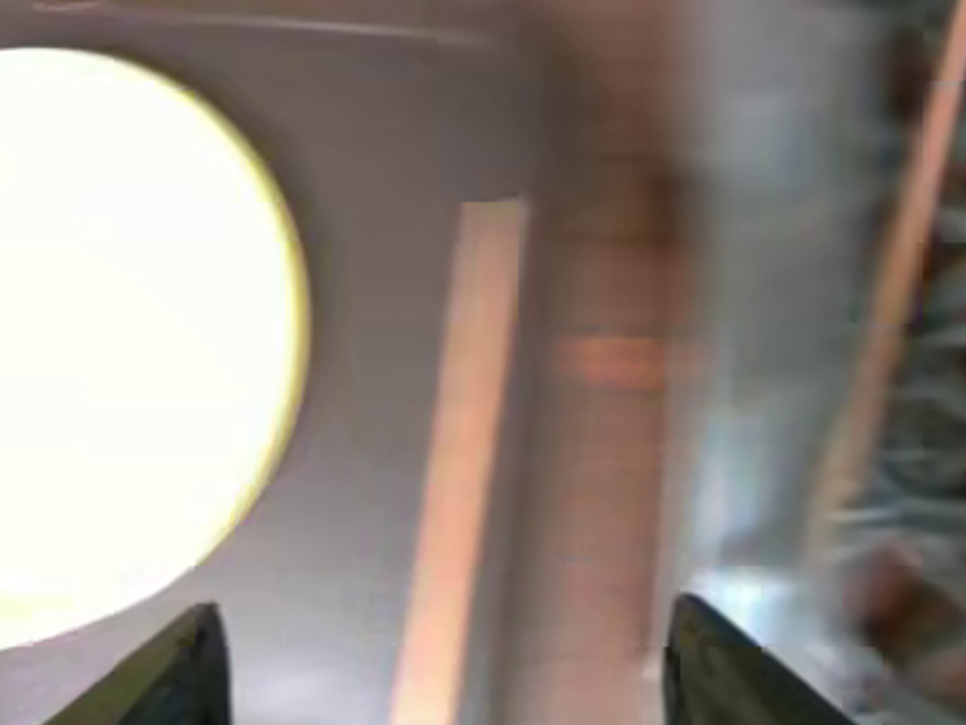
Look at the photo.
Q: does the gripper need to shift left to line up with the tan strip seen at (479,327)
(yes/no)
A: No
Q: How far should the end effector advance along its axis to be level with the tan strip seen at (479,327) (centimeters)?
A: 17.2
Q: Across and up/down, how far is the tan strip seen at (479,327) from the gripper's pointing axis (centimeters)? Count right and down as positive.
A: (1.5, 2.5)
